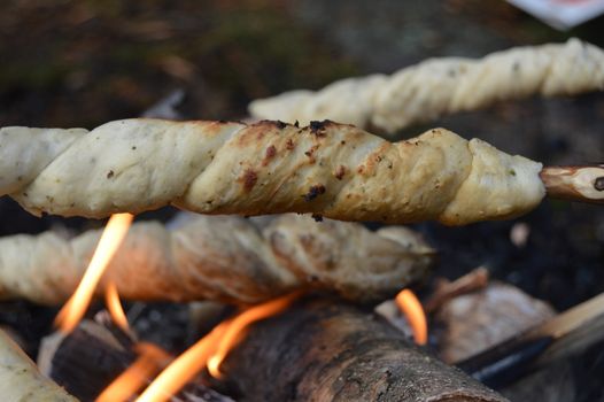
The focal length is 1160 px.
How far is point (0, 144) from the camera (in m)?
0.568
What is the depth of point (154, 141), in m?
0.590
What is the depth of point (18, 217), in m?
1.075
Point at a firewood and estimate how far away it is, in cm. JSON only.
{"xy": [486, 319], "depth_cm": 87.5}
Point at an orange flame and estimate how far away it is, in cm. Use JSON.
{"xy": [93, 272], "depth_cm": 71.3}
